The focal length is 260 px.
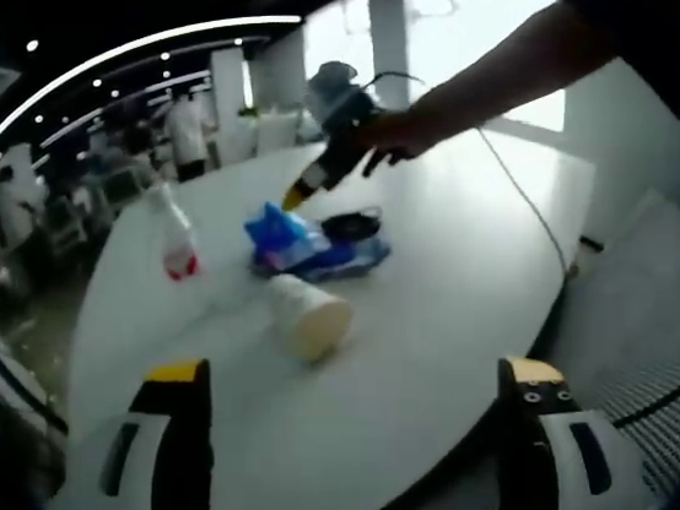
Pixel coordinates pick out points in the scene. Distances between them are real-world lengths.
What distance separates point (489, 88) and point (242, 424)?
391 mm

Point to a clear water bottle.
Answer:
(174, 229)

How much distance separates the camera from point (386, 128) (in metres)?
0.252

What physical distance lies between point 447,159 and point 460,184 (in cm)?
27.0

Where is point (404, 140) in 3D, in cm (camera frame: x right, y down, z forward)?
(6.8, -12.3, 25.4)

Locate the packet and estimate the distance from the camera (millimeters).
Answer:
(281, 235), 370 millimeters

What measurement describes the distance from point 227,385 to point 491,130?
2.619 meters

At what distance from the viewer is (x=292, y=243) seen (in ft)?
1.166

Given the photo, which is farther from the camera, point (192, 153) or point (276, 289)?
point (192, 153)

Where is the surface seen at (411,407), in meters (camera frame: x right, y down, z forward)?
(0.062, 0.136, 0.196)

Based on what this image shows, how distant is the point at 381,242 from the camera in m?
0.376

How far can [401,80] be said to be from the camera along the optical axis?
245.9 cm

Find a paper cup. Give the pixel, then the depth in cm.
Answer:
(308, 318), 22.6 cm

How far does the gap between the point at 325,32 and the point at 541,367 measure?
4.486 meters

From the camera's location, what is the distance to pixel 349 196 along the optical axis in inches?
23.50

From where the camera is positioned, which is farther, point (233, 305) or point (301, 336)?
point (233, 305)

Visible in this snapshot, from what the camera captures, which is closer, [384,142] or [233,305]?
[384,142]

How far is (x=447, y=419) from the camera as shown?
0.589ft

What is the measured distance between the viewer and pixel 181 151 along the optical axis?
6.881ft

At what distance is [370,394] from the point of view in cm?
21.4

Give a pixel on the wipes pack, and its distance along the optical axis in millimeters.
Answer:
(354,259), 378 millimeters
